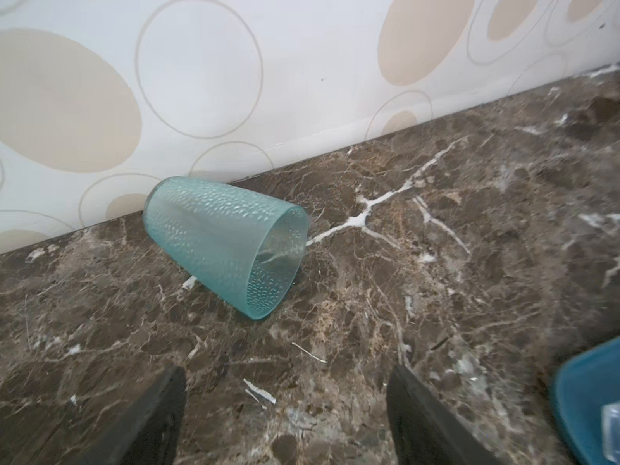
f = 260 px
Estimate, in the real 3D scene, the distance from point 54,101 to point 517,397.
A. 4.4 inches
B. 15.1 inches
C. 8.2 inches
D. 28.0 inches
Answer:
B
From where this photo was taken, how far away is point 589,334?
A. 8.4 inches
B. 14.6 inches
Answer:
A
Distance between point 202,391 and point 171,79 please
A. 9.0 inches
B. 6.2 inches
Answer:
A
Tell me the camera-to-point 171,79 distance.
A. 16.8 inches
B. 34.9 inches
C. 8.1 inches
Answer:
C
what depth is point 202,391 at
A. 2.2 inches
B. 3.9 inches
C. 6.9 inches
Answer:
C
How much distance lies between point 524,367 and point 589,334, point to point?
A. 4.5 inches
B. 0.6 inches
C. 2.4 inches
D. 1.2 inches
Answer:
C
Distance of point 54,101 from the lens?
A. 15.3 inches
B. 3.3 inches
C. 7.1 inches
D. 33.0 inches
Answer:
C
